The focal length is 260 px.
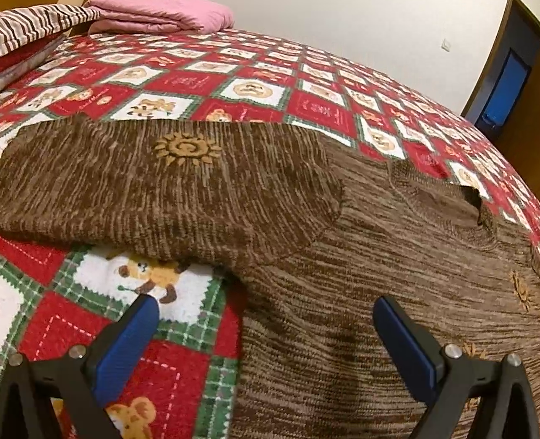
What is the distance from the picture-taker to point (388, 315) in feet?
0.30

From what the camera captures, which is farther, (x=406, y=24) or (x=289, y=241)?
(x=406, y=24)

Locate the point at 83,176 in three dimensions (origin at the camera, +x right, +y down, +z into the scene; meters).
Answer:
(-0.130, -0.031, 0.143)

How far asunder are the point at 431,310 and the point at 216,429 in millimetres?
149

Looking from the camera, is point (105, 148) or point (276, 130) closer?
point (105, 148)

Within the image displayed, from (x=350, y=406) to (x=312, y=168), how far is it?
16.4 cm

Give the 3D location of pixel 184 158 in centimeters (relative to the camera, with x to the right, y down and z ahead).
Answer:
(-6.4, -4.6, 18.1)

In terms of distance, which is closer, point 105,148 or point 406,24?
point 105,148

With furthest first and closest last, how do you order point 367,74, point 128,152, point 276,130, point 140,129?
1. point 367,74
2. point 276,130
3. point 140,129
4. point 128,152

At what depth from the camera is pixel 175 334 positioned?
0.10m

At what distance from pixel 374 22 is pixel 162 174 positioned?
81.02 inches

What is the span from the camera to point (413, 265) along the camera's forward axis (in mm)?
166

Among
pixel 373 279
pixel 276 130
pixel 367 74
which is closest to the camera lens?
pixel 373 279

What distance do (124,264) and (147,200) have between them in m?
0.04

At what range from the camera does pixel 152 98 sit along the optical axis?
0.841 feet

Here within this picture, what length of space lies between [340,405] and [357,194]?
158 mm

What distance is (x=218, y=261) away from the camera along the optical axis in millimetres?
121

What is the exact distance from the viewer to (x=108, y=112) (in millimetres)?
219

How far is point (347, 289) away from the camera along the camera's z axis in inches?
5.35

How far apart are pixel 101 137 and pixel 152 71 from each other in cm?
22.9

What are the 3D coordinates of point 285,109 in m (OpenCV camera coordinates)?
(0.020, -0.136, 0.296)

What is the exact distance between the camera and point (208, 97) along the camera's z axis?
27.9cm

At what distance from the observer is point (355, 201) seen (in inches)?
7.14
